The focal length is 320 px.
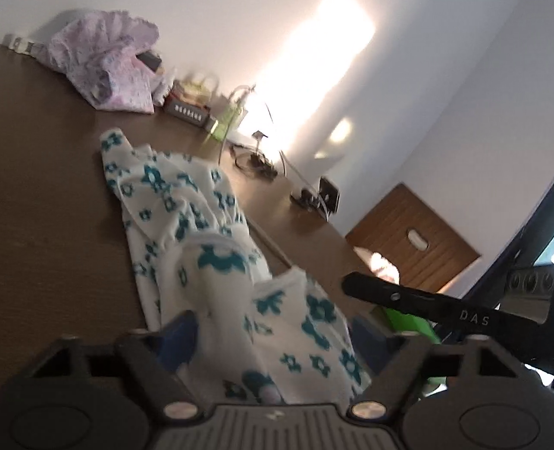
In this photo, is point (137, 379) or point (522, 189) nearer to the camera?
point (137, 379)

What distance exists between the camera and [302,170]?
1093mm

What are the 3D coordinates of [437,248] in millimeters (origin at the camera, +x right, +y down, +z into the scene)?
(505, 70, 917)

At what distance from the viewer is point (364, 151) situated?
1.18m

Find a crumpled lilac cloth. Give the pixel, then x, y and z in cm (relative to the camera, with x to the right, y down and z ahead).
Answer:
(103, 63), at (-27.5, -26.2, 40.9)

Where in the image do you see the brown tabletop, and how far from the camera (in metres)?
(17, 188), 0.195 metres

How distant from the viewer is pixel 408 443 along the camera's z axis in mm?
44

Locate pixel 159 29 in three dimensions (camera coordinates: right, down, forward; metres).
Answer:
(-0.264, -0.448, 0.594)

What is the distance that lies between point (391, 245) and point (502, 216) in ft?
1.72

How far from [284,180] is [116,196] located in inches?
20.26

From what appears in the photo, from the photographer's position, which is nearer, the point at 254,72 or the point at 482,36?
the point at 254,72

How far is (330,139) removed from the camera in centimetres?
106.1

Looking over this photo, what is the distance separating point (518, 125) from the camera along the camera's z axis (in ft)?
3.32

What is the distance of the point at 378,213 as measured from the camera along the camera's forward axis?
106.3cm

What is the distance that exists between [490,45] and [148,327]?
1718mm

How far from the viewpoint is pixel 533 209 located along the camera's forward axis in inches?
37.29

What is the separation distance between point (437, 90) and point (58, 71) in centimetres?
131.4

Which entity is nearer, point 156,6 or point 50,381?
point 50,381

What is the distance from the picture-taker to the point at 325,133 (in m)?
1.03
